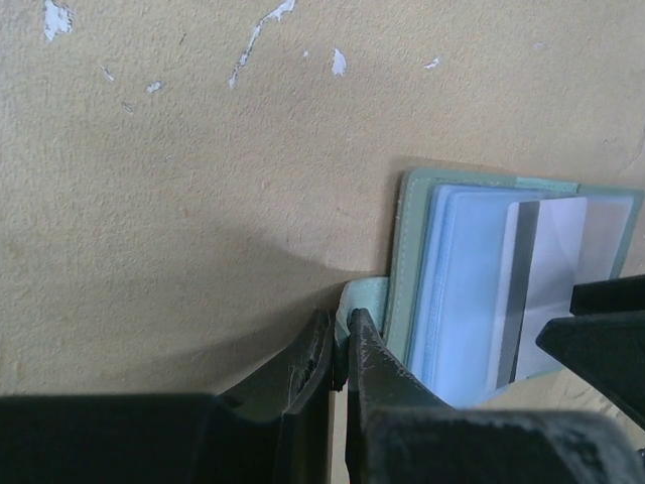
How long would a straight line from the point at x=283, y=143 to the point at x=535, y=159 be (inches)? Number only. 5
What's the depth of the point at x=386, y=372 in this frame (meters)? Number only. 0.09
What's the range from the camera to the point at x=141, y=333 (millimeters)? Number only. 127
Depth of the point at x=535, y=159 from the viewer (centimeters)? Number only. 18
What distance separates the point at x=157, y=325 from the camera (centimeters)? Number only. 13
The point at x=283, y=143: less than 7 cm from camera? No.
